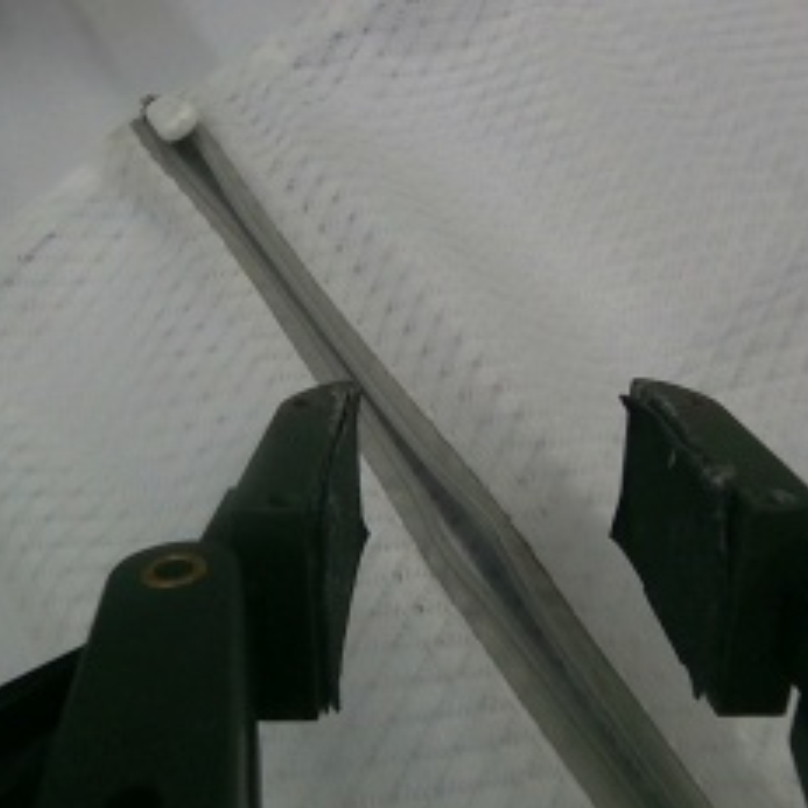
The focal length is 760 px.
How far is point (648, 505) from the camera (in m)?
0.09
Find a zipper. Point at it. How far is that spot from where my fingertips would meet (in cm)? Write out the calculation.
Where the fingertips would meet: at (510, 463), depth ≈ 11.2 cm
Zipper: at (410, 470), depth ≈ 15.7 cm
Forward = object depth − fingertip depth = 15.7 − 11.2 = 4.5 cm
Right of the fingertips ≈ -1.7 cm
Down from the fingertips ≈ 0.4 cm
Total distance = √(forward² + right² + down²) = √(4.5² + (-1.7)² + 0.4²) = 4.8 cm
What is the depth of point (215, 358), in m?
0.17
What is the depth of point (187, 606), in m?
0.06
